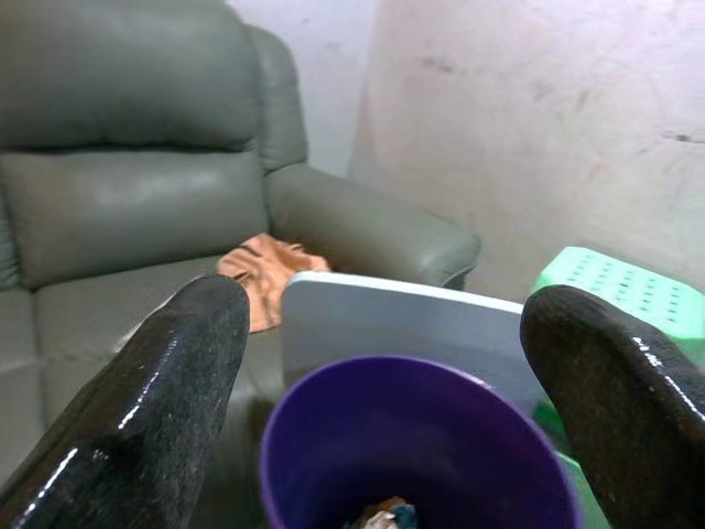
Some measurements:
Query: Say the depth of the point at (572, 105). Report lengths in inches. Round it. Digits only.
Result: 40
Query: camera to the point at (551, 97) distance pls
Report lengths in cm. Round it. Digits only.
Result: 104
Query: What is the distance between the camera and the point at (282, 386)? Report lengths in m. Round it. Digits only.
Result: 0.66
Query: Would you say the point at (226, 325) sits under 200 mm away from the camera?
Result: Yep.
